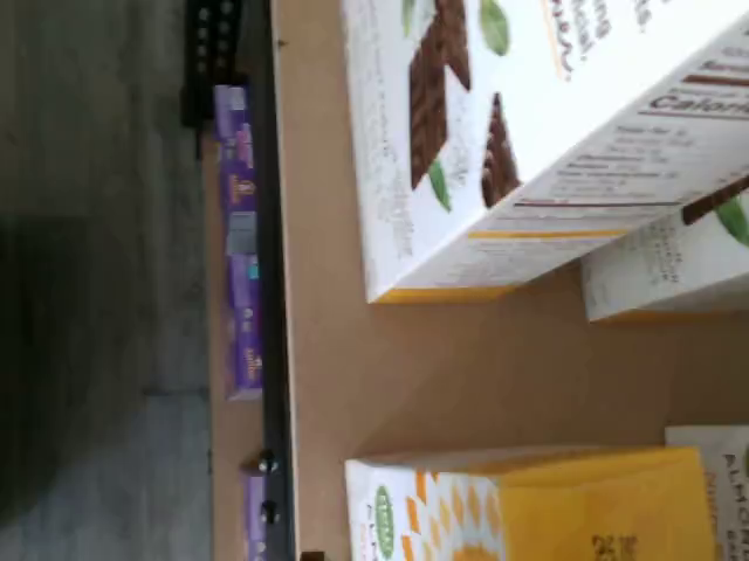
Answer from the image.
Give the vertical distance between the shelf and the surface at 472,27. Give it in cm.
12.3 centimetres
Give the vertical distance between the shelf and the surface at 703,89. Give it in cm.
17.3 centimetres
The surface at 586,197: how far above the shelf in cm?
12.5 centimetres
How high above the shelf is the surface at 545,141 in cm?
14.3 centimetres
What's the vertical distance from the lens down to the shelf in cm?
25.5 centimetres
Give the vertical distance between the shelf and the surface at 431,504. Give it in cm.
9.8 centimetres
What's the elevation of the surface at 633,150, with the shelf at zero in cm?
15.0 centimetres
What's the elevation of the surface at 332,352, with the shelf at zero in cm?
0.0 centimetres
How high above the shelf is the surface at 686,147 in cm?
15.2 centimetres
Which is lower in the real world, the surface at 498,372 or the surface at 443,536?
The surface at 498,372
